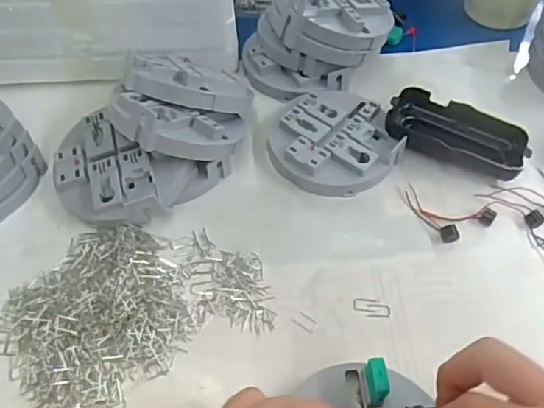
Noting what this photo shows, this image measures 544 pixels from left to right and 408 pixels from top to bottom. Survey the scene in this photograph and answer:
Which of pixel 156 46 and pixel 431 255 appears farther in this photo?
pixel 156 46

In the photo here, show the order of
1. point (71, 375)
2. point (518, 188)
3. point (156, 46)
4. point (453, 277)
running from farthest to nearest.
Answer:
point (156, 46) > point (518, 188) > point (453, 277) > point (71, 375)

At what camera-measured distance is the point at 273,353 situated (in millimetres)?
353

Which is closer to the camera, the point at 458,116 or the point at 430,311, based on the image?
the point at 430,311

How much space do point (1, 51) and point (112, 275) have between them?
234mm

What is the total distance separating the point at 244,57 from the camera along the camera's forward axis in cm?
50.8

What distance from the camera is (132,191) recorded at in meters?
0.40

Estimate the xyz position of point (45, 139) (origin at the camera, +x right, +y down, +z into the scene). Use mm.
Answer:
(-191, -54, 466)

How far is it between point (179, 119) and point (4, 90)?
19.9 cm

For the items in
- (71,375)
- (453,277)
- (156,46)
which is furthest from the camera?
(156,46)

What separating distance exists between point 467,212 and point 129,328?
0.26 meters

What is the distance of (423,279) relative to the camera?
1.256 ft

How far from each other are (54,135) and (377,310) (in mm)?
306

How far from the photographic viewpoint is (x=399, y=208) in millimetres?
417

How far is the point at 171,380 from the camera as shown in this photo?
1.122 ft

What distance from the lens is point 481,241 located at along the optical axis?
0.40 meters

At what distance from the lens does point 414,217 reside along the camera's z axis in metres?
0.41

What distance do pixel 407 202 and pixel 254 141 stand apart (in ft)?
0.45

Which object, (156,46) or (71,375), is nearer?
(71,375)

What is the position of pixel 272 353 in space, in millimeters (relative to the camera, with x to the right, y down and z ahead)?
(1, 96, 353)

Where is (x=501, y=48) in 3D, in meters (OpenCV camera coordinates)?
(0.221, -0.150, 0.522)

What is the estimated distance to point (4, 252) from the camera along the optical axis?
1.303 ft

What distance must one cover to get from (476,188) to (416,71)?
0.14m
